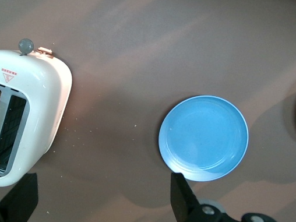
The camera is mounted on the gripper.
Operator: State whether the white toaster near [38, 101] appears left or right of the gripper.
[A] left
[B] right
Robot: A
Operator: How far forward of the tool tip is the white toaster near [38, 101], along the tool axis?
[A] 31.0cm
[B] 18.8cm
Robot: B
